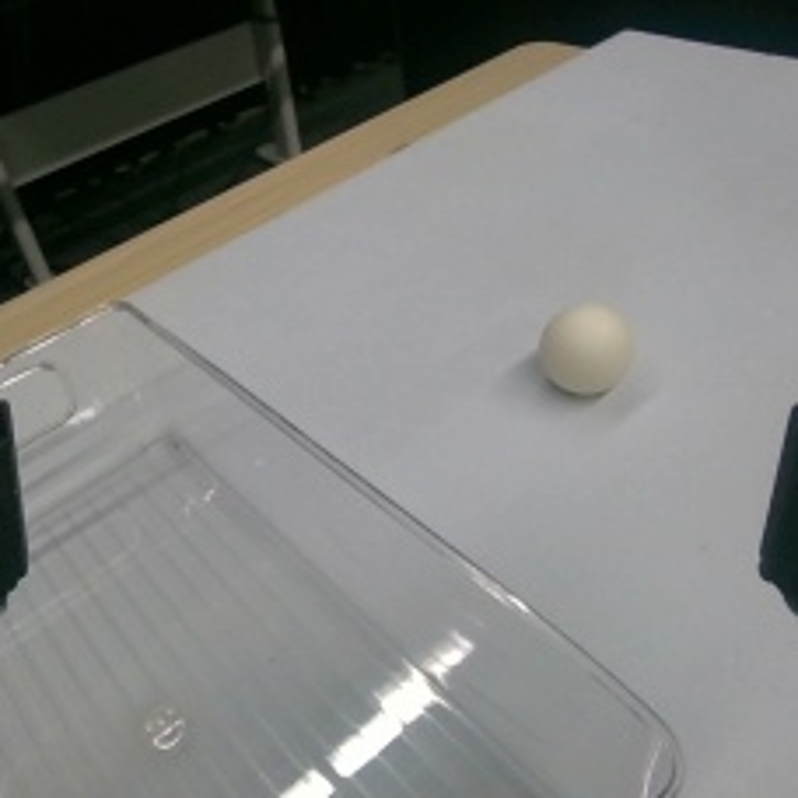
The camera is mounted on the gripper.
How about the white ball, does it exceed 2.5 inches across?
No
How far is the white ball from where the picture was taken?
13 inches
